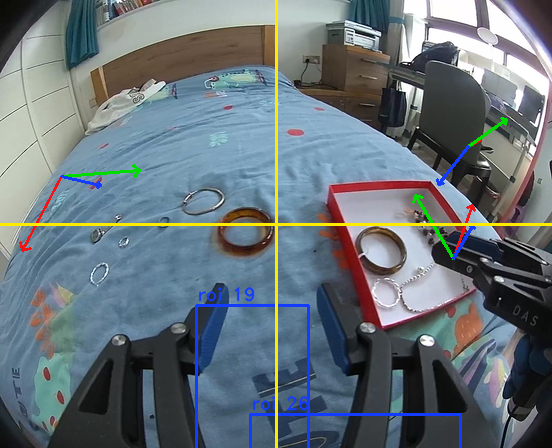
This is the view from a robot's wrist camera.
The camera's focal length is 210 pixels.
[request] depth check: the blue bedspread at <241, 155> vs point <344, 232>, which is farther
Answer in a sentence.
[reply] Looking at the blue bedspread at <241, 155> and point <344, 232>, the one further back is the blue bedspread at <241, 155>.
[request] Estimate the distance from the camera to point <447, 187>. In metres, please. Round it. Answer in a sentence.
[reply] Relative to the camera, point <447, 187> sits at a depth of 0.36 metres.
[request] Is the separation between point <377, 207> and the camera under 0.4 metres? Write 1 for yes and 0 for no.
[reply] 1
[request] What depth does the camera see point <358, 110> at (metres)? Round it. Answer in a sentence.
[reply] From the viewpoint of this photo, point <358, 110> is 1.52 metres away.
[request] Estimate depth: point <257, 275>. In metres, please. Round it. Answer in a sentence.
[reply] The camera sees point <257, 275> at a depth of 0.24 metres.
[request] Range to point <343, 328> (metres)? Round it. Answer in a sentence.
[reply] Looking through the camera, point <343, 328> is about 0.08 metres away.
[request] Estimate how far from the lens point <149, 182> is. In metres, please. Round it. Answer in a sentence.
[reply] Measured from the camera, point <149, 182> is 0.37 metres away.
